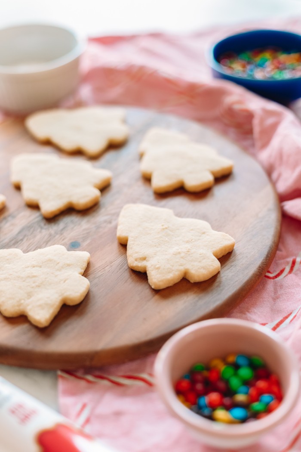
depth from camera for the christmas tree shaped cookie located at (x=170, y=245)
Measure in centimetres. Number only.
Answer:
54.5
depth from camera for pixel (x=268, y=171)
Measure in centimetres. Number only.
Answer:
64.2
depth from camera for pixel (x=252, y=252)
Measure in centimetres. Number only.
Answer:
55.1
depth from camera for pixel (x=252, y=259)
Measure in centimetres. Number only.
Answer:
54.4
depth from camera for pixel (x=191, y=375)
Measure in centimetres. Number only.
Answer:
46.2
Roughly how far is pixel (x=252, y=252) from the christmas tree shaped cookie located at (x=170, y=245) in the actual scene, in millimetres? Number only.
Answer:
60
